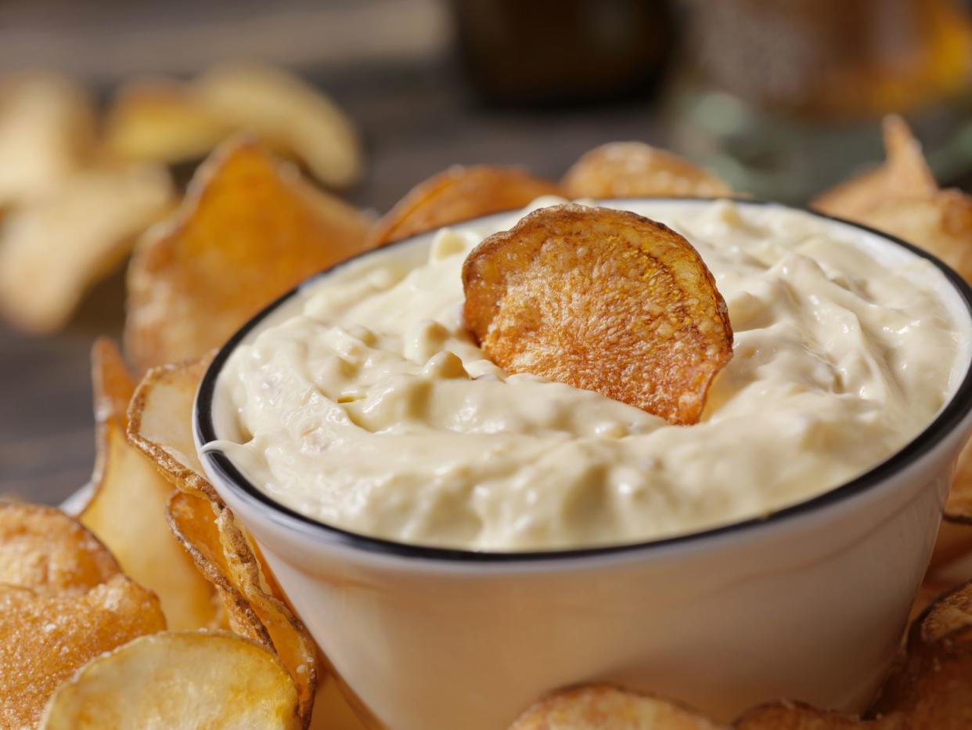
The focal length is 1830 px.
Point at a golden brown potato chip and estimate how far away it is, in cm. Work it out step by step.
Position in the image: (139, 506)
Opposite edges: (92, 348), (181, 627)
Apparent size = √((181 - 92)² + (627 - 348)²) = 293 px
Actual size ≈ 4.5 cm
Depth = focal length × actual size / apparent size = 1830 × 4.5 / 293 = 28.1 cm
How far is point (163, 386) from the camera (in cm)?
26.4
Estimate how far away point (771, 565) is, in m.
0.209
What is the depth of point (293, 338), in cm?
24.9
